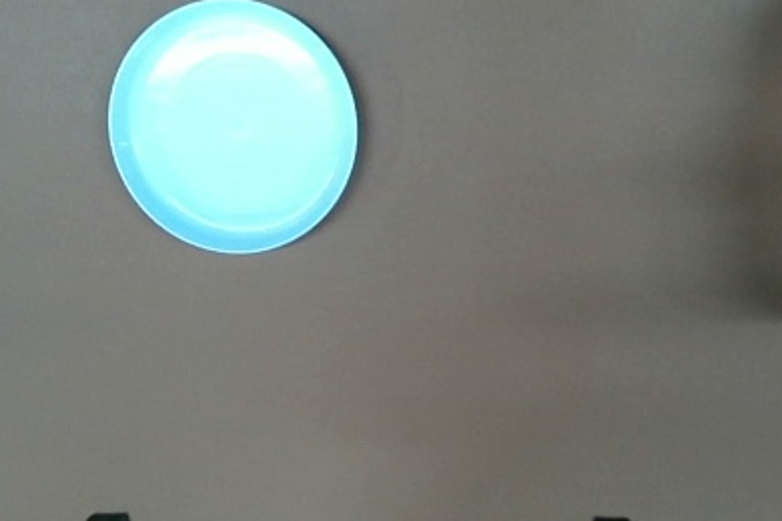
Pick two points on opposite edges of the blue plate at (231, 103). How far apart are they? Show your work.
Actual span ~ 18.4 cm
Edges: (109, 126), (355, 126)
Span in pixels = 355 - 109 = 246 px
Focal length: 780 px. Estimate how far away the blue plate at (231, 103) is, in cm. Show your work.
Depth = focal length * actual span / span in pixels = 780 * 18.4 / 246 = 58.3 cm
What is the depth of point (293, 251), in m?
0.606
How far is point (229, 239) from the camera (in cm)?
59.4
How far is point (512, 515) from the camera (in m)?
0.651
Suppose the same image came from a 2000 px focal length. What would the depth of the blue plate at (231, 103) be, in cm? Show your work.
Depth = focal length * actual span / span in pixels = 2000 * 18.4 / 246 = 149.6 cm
